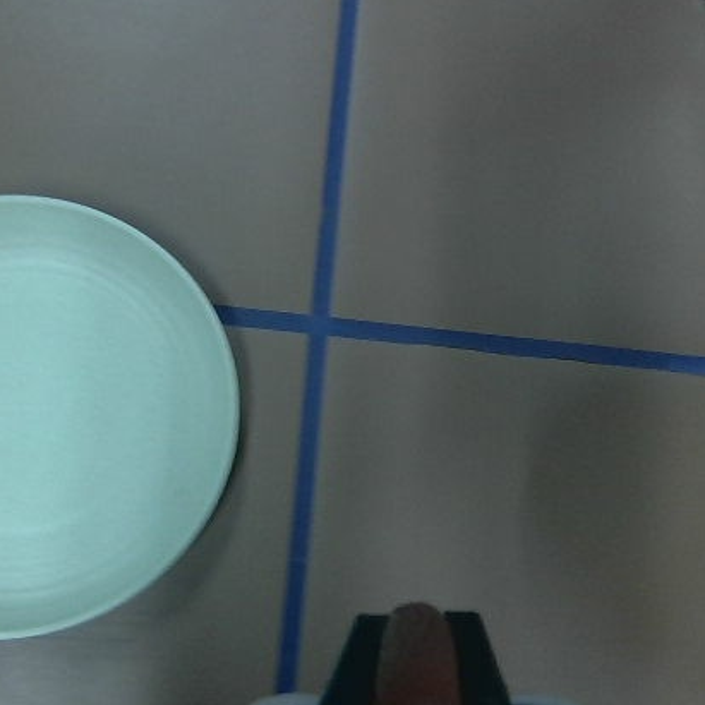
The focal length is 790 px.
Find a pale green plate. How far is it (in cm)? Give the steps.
Pixel: (16, 383)
Edges: (15, 196), (15, 635)
Span in the image = 635 - 196 = 439 px
Physical span ≈ 19.8 cm
Depth = focal length × physical span / span in the image = 790 × 19.8 / 439 = 35.6 cm
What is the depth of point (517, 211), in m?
0.431
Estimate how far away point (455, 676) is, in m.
0.132
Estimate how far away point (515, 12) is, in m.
0.444
